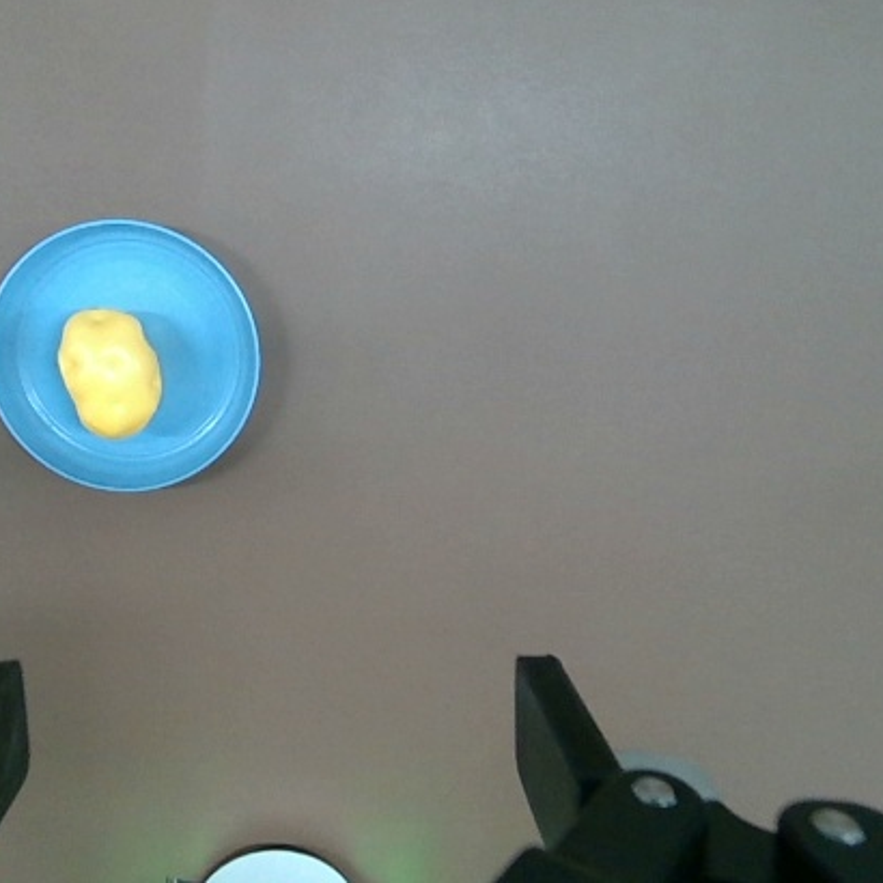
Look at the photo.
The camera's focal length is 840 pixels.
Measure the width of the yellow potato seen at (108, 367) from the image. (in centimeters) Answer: 6.4
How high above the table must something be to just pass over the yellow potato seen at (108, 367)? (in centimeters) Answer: 6.0
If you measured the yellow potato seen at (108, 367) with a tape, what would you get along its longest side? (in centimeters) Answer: 9.0
